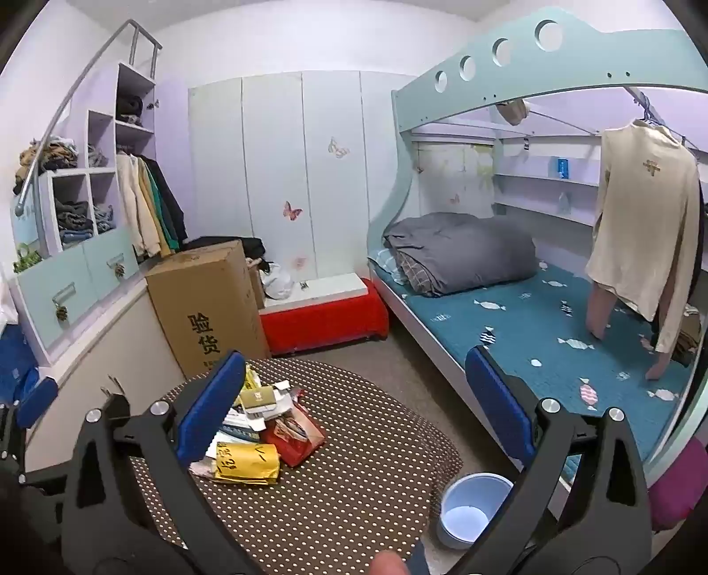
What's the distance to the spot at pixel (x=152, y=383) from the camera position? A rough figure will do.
3 ft.
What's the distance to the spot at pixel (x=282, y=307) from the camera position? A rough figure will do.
5 ft.
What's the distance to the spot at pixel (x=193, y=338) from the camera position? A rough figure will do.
4 ft.
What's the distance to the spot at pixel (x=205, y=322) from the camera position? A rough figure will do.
4 ft.
